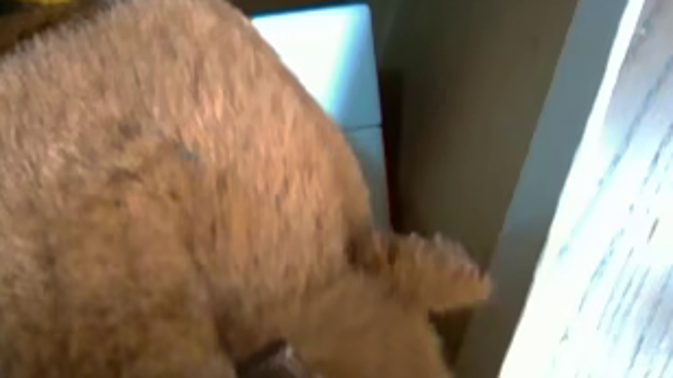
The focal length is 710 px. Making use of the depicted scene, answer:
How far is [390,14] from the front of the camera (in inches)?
7.79

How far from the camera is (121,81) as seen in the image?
7.9 cm

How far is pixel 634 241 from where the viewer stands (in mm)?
229

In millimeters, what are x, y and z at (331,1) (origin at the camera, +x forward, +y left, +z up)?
(194, 3, 49)

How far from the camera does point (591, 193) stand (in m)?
0.223

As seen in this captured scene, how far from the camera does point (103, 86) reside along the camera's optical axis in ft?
0.257

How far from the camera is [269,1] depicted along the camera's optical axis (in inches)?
7.47

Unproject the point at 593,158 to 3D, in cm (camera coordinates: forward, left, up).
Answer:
(22.2, -7.3, 0.8)

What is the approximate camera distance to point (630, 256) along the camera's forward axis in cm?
22.9

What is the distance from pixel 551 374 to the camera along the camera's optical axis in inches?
8.97

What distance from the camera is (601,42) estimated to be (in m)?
0.107
